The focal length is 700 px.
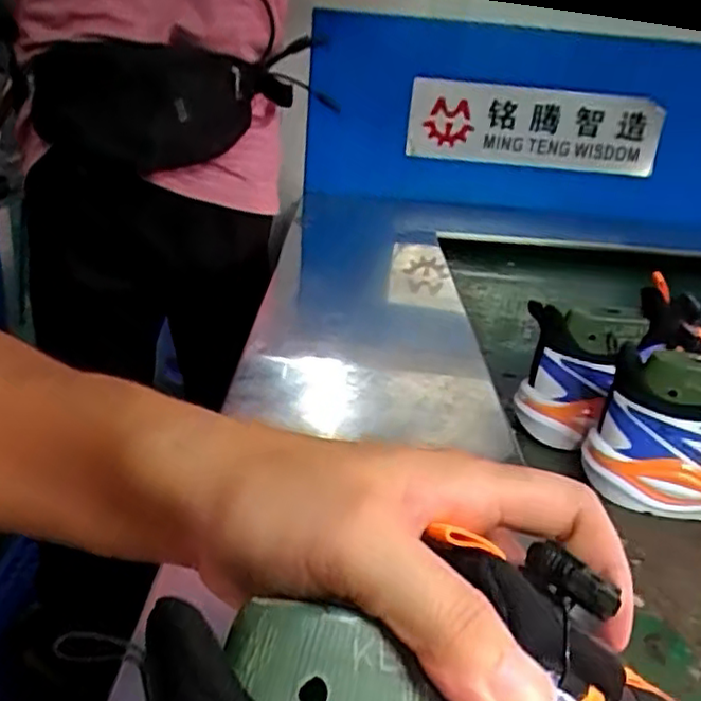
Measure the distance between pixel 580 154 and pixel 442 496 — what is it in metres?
1.222

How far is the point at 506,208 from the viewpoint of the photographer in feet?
4.514

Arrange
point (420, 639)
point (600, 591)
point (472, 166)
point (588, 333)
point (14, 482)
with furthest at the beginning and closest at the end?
point (472, 166) > point (588, 333) > point (14, 482) > point (600, 591) > point (420, 639)

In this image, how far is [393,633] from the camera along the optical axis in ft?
0.558

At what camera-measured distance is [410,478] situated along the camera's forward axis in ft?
0.650

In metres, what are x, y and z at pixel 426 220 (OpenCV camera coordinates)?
(0.133, -0.228, 1.230)

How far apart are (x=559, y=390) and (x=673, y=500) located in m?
0.127

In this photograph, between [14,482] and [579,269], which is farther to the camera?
[579,269]

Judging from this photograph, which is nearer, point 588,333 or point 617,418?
point 617,418

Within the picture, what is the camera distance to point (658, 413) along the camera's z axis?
1.639ft

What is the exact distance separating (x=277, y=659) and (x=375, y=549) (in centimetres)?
3.5

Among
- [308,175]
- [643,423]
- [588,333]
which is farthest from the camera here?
[308,175]

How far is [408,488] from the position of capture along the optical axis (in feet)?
0.645

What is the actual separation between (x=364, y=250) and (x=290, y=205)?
0.287 metres

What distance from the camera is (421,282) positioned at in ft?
4.774

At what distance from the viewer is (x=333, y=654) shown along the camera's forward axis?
0.169 meters

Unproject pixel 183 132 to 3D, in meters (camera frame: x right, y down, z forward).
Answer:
(-0.212, -0.276, 0.886)

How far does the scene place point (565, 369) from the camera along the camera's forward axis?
0.598 metres

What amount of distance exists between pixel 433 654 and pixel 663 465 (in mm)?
399

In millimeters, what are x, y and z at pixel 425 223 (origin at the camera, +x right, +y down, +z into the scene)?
(131, -223, 1230)

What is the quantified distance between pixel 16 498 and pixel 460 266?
994 millimetres

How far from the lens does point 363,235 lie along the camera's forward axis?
1528 millimetres

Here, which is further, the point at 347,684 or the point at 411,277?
the point at 411,277
